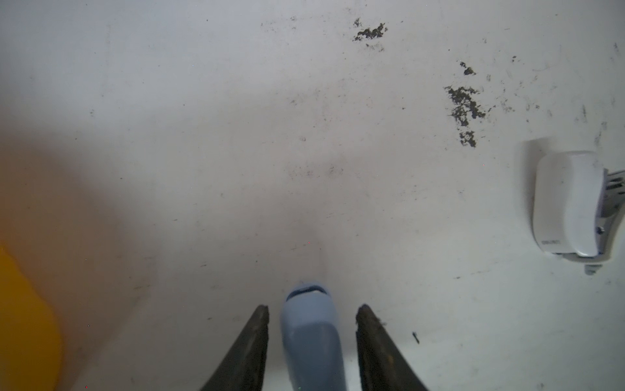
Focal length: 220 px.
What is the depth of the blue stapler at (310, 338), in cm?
8.9
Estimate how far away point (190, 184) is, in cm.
14.1
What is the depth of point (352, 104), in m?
0.16
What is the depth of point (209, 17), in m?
0.18
